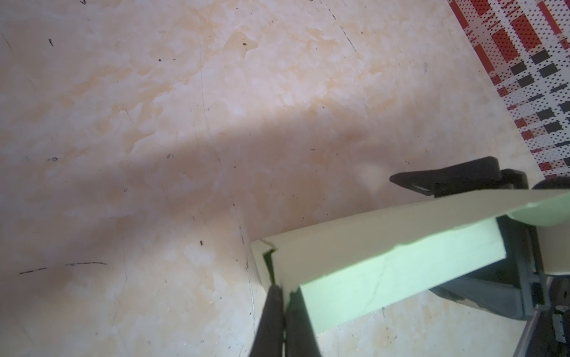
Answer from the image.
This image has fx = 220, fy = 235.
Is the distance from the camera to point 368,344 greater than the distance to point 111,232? yes
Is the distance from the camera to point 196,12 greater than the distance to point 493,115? no
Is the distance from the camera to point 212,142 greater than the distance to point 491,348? no
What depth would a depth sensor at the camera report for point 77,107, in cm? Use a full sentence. In this image, the depth of point 77,107 is roughly 17.7 centimeters.
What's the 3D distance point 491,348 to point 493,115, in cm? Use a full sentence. The distance of point 491,348 from point 493,115 is about 38.4 centimeters.
